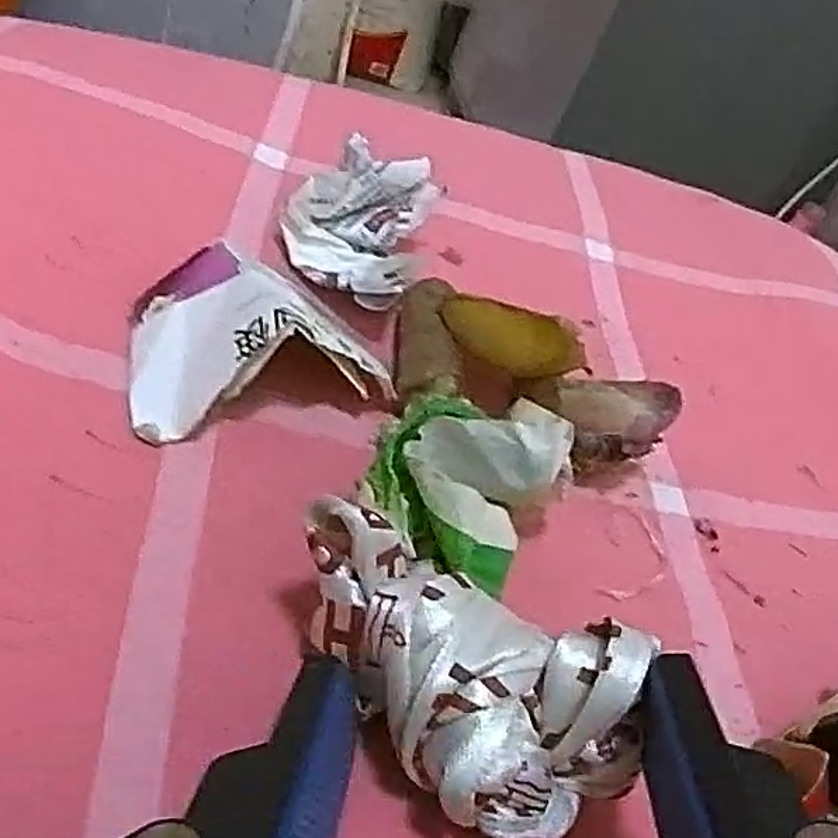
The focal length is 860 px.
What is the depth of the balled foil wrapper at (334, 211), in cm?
21.5
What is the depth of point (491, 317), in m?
0.187
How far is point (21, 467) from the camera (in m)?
0.132
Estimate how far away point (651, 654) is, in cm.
11.3
